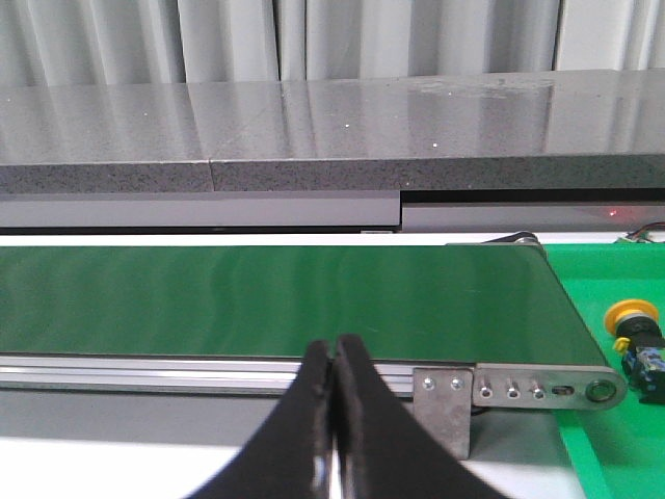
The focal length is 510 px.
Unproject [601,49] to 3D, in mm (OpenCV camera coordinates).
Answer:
(571, -395, 1085)

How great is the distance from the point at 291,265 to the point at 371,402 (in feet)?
1.085

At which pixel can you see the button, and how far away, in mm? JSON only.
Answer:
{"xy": [635, 335], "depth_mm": 371}

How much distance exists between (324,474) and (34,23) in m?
1.390

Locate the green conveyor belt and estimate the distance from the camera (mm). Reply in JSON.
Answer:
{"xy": [270, 297], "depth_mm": 370}

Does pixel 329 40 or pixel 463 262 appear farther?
pixel 329 40

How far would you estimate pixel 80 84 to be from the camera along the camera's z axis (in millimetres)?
1272

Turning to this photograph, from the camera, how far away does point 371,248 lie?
432 mm

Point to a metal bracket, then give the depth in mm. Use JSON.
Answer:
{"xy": [446, 400], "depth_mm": 302}

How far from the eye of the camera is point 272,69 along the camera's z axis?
3.848 ft

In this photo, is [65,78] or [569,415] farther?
[65,78]

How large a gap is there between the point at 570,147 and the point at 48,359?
0.547 m

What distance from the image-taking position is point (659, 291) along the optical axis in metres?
0.472

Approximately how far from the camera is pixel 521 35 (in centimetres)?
111.7

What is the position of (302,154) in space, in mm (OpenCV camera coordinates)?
(-32, -99, 611)

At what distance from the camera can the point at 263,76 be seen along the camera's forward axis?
117.7 cm

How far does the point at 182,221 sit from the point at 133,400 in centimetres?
30.1

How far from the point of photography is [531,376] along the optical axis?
288 millimetres

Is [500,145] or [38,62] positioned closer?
[500,145]

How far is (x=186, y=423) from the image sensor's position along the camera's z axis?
0.360 m
